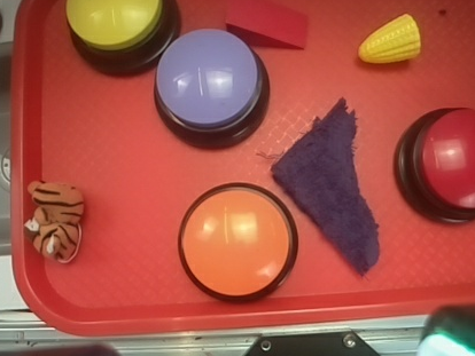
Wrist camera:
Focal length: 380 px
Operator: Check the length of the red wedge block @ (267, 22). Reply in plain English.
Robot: Around 6.4cm long.
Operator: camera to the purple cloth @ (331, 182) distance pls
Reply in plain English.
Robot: Its depth is about 28.2cm.
